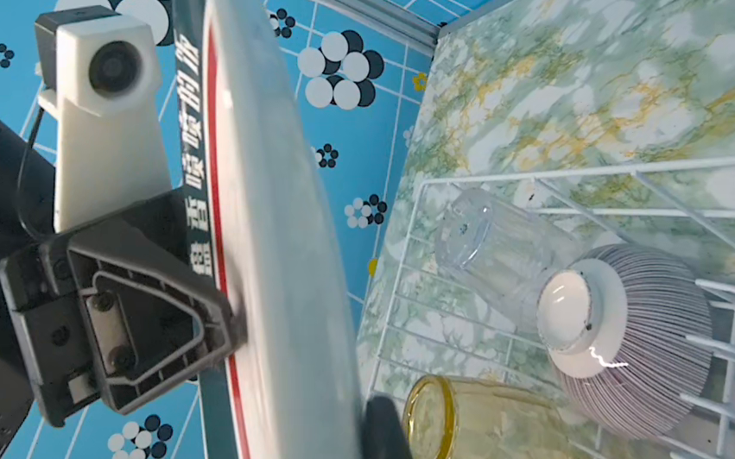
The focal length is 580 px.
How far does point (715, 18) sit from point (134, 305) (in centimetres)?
45.4

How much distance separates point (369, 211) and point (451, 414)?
0.558 metres

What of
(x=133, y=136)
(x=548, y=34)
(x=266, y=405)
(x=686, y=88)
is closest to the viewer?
(x=266, y=405)

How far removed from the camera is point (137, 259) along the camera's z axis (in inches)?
8.02

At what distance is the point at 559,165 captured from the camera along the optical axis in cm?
56.6

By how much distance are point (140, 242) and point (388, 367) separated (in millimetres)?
588

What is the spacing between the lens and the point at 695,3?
459mm

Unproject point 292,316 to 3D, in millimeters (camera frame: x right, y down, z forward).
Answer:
(-10, 11, 84)

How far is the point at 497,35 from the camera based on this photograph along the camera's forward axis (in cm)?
73.6

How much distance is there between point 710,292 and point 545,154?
0.722 ft

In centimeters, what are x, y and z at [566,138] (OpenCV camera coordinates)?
(19.1, -8.6, 56.5)

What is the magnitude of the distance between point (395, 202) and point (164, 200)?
0.660 meters

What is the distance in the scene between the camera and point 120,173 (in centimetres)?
24.0

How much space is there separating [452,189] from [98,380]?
0.553 m

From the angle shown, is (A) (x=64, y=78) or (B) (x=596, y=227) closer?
(A) (x=64, y=78)

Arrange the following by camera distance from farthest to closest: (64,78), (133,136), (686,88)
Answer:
(686,88) > (133,136) > (64,78)

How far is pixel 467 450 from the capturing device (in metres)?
0.424

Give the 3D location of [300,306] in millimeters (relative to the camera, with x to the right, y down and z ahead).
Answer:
(-9, 10, 86)

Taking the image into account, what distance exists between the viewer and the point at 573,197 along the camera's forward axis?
0.538 meters

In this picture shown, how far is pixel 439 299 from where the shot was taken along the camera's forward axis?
0.704m

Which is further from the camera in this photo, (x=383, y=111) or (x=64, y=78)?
(x=383, y=111)

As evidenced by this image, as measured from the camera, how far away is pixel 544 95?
61.5cm

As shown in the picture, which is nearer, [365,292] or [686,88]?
[686,88]
